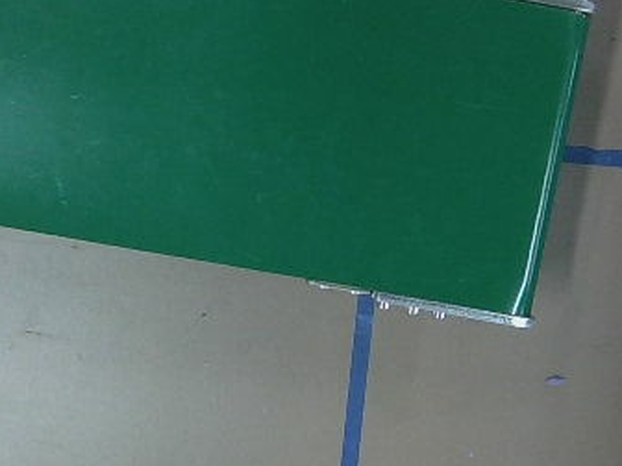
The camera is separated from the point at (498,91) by 16 inches.
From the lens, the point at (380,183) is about 16 inches away.
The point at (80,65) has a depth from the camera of 16 inches.
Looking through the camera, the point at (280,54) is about 16 inches away.
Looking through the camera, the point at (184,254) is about 17 inches away.
